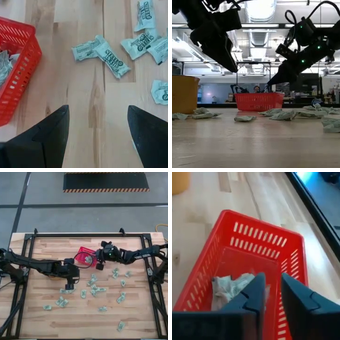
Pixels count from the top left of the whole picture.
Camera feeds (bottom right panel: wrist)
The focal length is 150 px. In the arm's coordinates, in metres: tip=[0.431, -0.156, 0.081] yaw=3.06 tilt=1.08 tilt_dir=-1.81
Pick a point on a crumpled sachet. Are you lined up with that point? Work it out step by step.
Crumpled sachet: pixel (230, 287)
Going straight down, the gripper lands at: (249, 319)
Offset right in the image ≈ -0.027 m
Offset up in the image ≈ 0.028 m
Image right, in the arm's axes = (cos(yaw), sin(yaw)) = (cos(3.06), sin(3.06)) = (-0.997, 0.082)
Image up, in the arm's axes = (-sin(yaw), cos(yaw)) = (-0.082, -0.997)
Move = offset right × image right + offset up × image up = -0.027 × (-0.997, 0.082) + 0.028 × (-0.082, -0.997) = (0.025, -0.030) m
Goal = tip + move = (0.431, -0.156) + (0.025, -0.030) = (0.456, -0.186) m
Distance to move = √(0.025² + (-0.030)²) = 0.039 m
Lined up (within 0.02 m)? 0.039 ≥ 0.02, so no
